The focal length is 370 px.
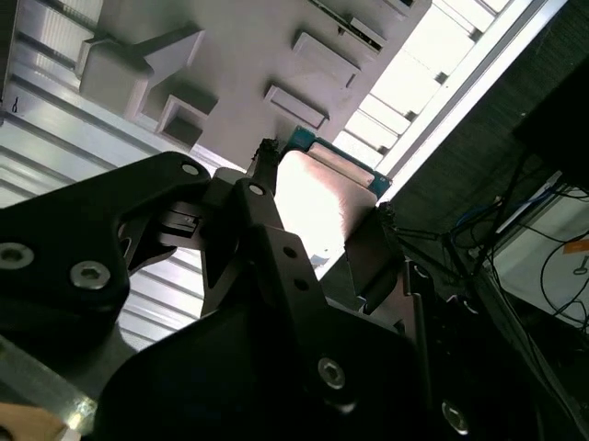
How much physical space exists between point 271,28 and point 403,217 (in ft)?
3.852

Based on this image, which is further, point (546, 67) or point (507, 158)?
point (507, 158)

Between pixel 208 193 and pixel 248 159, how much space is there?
252 millimetres

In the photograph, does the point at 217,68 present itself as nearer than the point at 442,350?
No

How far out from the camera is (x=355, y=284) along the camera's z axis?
5.57 inches

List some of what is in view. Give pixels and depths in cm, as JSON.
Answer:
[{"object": "cpu", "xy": [318, 192], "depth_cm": 14.1}]

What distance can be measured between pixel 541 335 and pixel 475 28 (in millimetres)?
1761

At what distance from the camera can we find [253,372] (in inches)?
2.59

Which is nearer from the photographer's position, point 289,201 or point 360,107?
point 289,201

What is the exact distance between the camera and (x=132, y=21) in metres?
0.290

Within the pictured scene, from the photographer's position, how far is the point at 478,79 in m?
0.311

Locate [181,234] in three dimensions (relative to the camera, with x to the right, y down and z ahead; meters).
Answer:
(-0.032, 0.005, 0.106)

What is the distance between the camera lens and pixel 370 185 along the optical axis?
141 millimetres

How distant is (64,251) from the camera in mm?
65

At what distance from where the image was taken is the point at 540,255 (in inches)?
50.86

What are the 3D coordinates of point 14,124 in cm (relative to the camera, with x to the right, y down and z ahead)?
(-26.8, -9.1, 34.7)

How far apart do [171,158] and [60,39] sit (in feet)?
0.947

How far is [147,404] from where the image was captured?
0.053 meters
